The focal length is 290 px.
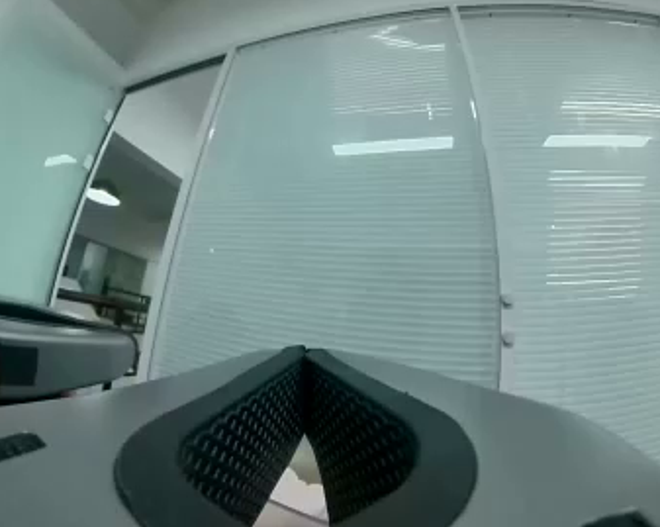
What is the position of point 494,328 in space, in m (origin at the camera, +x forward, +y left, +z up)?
(0.718, -0.412, -0.174)

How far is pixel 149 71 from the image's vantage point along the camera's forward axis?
134.9cm

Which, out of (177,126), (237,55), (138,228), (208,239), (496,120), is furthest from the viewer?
(138,228)

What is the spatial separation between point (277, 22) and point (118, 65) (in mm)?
1146

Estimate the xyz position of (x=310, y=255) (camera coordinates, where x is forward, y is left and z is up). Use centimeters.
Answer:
(88.5, 5.8, 2.2)

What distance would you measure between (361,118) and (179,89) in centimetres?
167.3

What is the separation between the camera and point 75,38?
3.357ft

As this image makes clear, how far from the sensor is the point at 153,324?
0.960m

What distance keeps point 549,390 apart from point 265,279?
81.9 centimetres

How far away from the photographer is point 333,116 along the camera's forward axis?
960 millimetres

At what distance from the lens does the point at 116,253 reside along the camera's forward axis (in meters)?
2.967

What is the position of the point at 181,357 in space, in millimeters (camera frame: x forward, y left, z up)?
(924, 483, -329)

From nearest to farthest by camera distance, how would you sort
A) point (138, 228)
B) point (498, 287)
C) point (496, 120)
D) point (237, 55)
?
1. point (498, 287)
2. point (496, 120)
3. point (237, 55)
4. point (138, 228)

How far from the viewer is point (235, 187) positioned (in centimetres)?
100.4

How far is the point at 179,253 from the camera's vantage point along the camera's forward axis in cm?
100.7

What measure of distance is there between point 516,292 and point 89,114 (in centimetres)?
215.7

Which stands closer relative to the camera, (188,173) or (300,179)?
(300,179)

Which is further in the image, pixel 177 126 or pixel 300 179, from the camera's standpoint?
pixel 177 126

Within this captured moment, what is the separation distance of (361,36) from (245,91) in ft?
1.836

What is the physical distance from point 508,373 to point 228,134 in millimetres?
1219

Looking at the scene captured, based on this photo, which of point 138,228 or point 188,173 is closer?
point 188,173

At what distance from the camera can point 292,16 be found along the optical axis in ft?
3.723

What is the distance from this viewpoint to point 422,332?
764mm
